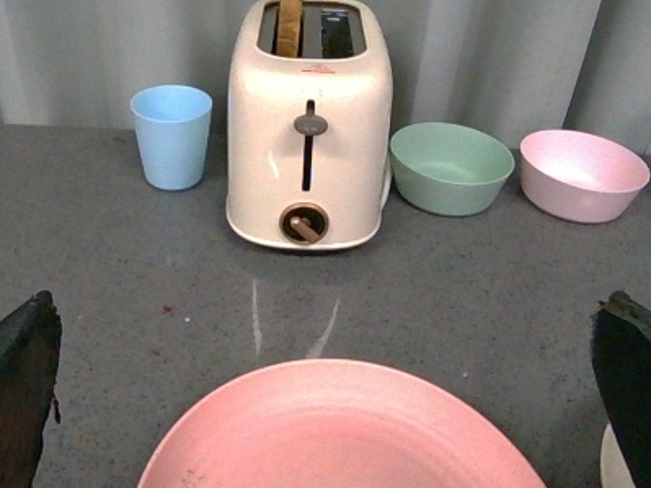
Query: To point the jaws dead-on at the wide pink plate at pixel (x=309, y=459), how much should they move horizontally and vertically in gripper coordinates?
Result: 1.9 centimeters right; 27.6 centimeters down
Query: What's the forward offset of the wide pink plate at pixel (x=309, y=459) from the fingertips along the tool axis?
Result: around 18.0 centimeters
